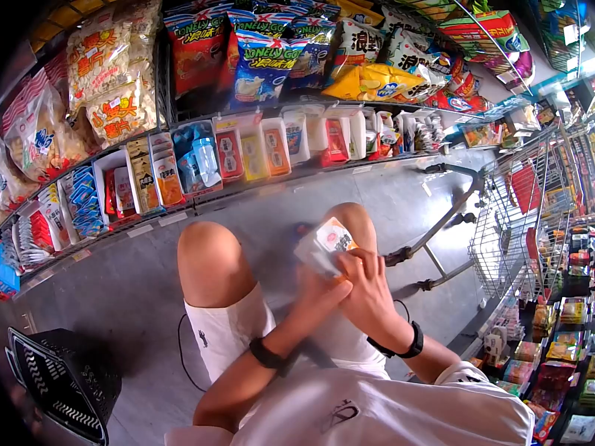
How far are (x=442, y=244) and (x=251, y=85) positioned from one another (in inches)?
51.36

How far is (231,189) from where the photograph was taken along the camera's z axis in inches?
27.57

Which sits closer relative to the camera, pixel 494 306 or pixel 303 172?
pixel 303 172

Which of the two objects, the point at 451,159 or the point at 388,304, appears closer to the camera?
the point at 388,304

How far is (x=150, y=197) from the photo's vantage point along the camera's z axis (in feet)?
2.01

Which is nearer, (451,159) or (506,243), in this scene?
(506,243)

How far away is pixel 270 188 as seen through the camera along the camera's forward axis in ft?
2.53

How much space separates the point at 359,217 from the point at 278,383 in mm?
360

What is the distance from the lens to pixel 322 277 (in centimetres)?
34.9

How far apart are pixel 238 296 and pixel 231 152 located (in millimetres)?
470

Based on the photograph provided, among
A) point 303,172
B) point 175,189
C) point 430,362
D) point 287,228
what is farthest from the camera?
point 287,228

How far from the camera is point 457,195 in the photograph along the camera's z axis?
129.2cm

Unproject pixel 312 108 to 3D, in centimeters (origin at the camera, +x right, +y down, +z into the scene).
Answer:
(4.1, -36.6, 66.4)

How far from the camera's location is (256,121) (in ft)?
1.44

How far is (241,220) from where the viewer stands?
2.824 feet

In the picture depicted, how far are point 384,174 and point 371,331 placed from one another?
2.955 feet

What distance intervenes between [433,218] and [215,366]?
49.49 inches

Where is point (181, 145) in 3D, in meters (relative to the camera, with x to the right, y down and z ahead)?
(-0.348, -0.229, 0.589)

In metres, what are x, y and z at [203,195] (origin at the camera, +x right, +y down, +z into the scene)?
(-0.289, -0.086, 0.658)

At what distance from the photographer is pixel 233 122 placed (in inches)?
16.36

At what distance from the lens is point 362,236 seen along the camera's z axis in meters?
0.44

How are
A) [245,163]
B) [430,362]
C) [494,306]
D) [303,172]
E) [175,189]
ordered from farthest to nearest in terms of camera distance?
1. [494,306]
2. [303,172]
3. [245,163]
4. [175,189]
5. [430,362]

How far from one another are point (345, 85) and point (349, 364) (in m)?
0.66
